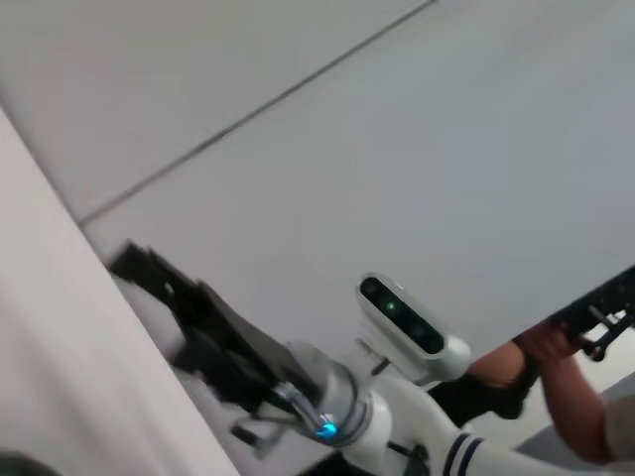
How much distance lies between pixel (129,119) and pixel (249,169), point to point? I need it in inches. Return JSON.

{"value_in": 5.8}

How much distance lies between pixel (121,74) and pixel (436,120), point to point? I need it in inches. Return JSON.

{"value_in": 14.3}

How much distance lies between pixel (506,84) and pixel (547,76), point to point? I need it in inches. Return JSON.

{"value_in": 1.8}

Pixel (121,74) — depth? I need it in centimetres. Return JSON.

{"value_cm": 69.3}

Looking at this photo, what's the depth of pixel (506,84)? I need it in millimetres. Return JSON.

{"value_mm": 697}

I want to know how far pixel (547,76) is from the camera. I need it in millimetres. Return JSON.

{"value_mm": 696}

